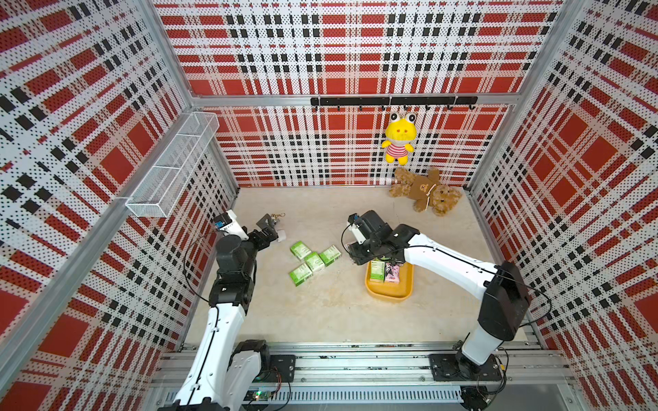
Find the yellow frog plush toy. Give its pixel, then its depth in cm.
(398, 146), 100.3 cm
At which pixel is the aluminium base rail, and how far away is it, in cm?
(331, 375), 74.3 cm
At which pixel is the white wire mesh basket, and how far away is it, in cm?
(159, 192), 70.4 cm
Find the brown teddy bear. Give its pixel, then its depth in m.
(427, 192), 1.113 m
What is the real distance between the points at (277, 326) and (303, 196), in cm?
59.3
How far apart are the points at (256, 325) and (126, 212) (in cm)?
50.0
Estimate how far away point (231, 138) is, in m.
1.070
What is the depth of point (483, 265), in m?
0.484
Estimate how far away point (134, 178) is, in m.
0.668
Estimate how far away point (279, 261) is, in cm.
98.3
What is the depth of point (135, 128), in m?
0.685
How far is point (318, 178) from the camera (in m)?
1.266
